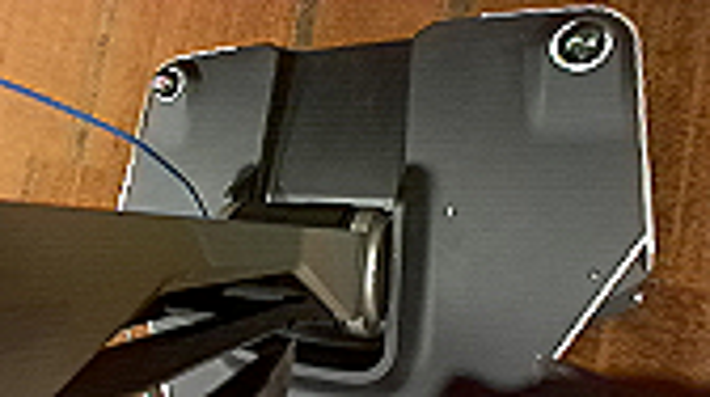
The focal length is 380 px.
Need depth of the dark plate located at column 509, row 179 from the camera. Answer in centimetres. The distance between the lens and the dark plate located at column 509, row 179 is 38.5 cm.
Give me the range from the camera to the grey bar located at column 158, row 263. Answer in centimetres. The distance between the lens and the grey bar located at column 158, row 263 is 15.5 cm.
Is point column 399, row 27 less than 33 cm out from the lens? Nope
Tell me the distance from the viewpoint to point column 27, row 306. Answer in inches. The depth of point column 27, row 306 is 4.4 in.
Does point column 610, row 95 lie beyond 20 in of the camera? Nope
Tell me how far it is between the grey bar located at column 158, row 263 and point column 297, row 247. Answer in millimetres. The distance separating the grey bar located at column 158, row 263 and point column 297, row 247 is roughly 108 mm.
